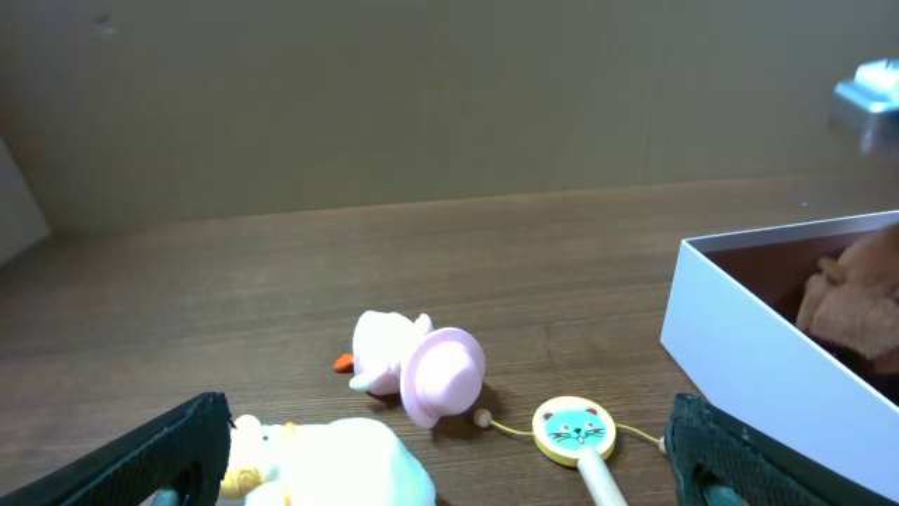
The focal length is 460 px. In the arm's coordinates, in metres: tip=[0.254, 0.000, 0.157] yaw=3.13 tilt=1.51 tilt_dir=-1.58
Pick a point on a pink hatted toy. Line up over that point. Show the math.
Pink hatted toy: at (416, 360)
Going straight down, the gripper lands: below the image
Error right in the image ≈ -0.029 m
Error up in the image ≈ 0.146 m
Image right, in the arm's axes = (cos(yaw), sin(yaw)) = (cos(3.13), sin(3.13)) = (-1.000, 0.012)
Image up, in the arm's axes = (-sin(yaw), cos(yaw)) = (-0.012, -1.000)
Move = error right · image right + error up · image up = -0.029 · (-1.000, 0.012) + 0.146 · (-0.012, -1.000) = (0.027, -0.146) m
Goal = tip + move = (0.254, 0.000) + (0.027, -0.146) = (0.281, -0.146) m
Length of the move = √(0.027² + (-0.146)²) = 0.148 m
Lined up before the move (within 0.02 m)? 0.148 ≥ 0.02, so no
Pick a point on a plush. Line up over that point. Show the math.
Plush: at (342, 463)
Going straight down, the gripper lands: below the image
Error right in the image ≈ -0.057 m
Error up in the image ≈ 0.068 m
Image right, in the arm's axes = (cos(yaw), sin(yaw)) = (cos(3.13), sin(3.13)) = (-1.000, 0.012)
Image up, in the arm's axes = (-sin(yaw), cos(yaw)) = (-0.012, -1.000)
Move = error right · image right + error up · image up = -0.057 · (-1.000, 0.012) + 0.068 · (-0.012, -1.000) = (0.056, -0.069) m
Goal = tip + move = (0.254, 0.000) + (0.056, -0.069) = (0.310, -0.069) m
Length of the move = √(0.056² + (-0.069)²) = 0.089 m
Lined up before the move (within 0.02 m)? 0.089 ≥ 0.02, so no
